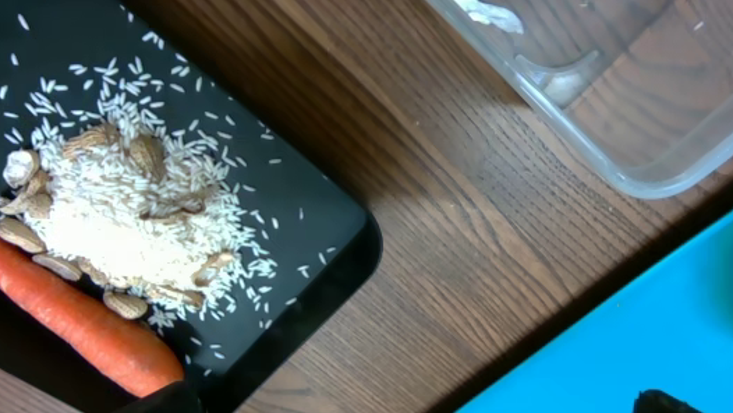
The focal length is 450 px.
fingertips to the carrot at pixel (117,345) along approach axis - 4.8in
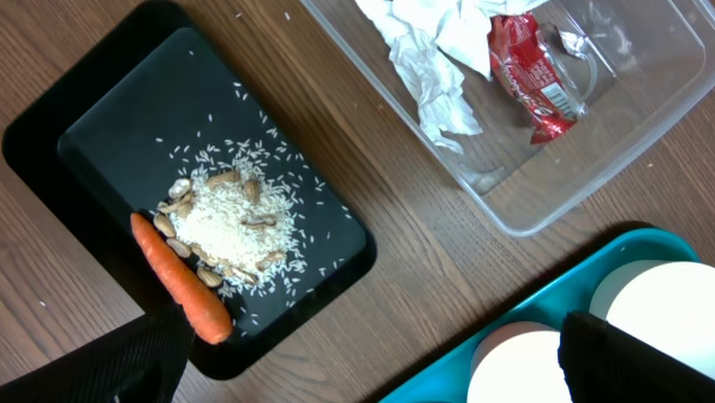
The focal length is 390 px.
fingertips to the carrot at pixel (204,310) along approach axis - 6.9in
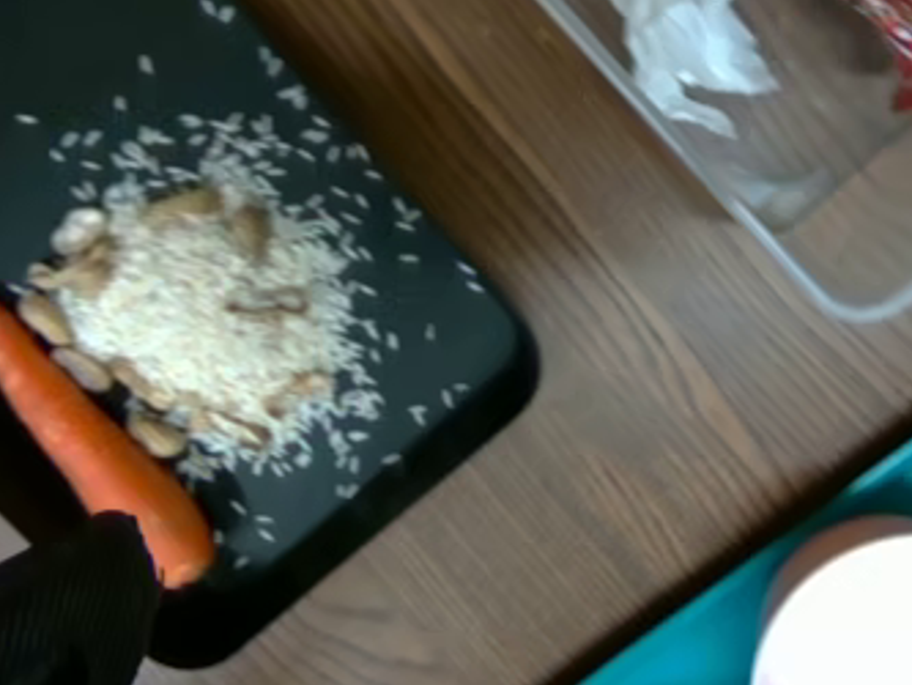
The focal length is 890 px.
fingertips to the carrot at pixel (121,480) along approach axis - 7.1in
